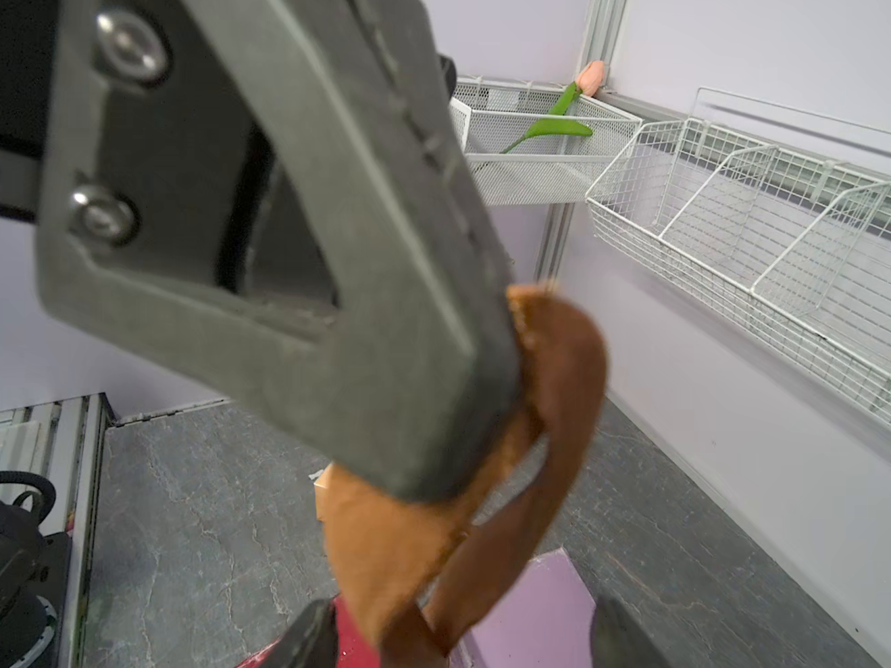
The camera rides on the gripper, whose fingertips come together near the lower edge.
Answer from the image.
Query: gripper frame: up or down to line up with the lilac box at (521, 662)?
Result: To aim directly at the lilac box at (521, 662), the end effector must shift, in its own frame, down.
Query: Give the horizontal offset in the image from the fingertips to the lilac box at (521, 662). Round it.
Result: The lateral offset of the lilac box at (521, 662) from the gripper fingertips is 0.05 m right.
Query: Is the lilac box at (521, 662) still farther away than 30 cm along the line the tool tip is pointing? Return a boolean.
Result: False
